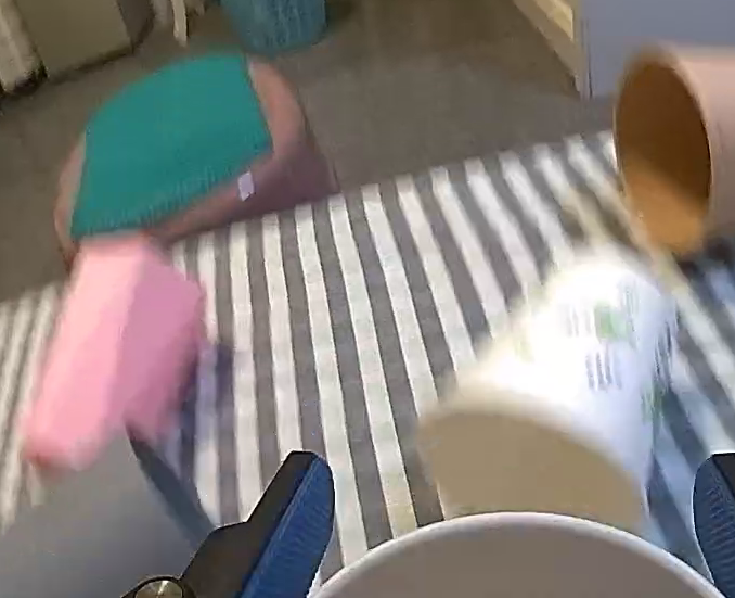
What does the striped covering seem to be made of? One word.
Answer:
Fabric
What's the z-distance of the printed cup located at column 570, row 386 from the camera? (in cm)
Answer:
16.4
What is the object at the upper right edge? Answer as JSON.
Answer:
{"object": "brown cup"}
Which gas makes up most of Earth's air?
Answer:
Nitrogen gas
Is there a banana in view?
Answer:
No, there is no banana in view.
Report the point-to-point distance between the printed cup located at column 570, row 386 and the point at column 372, row 186. (in cm)
Answer:
114.6
Would the point at column 372, row 186 be more than 210 cm from the camera in this shot? (yes/no)
Answer:
no
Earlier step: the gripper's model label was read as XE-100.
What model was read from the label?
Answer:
The label was read as model XE-100.
